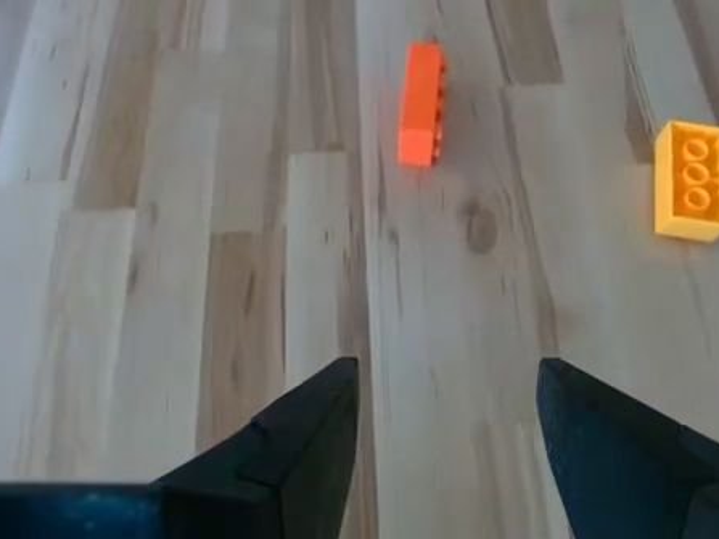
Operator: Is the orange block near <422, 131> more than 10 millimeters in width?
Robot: yes
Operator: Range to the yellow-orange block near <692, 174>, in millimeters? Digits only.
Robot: 289
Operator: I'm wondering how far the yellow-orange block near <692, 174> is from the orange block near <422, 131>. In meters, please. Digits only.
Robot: 0.153
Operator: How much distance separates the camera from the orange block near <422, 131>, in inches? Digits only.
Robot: 11.2
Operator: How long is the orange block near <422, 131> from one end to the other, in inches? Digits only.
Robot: 2.8
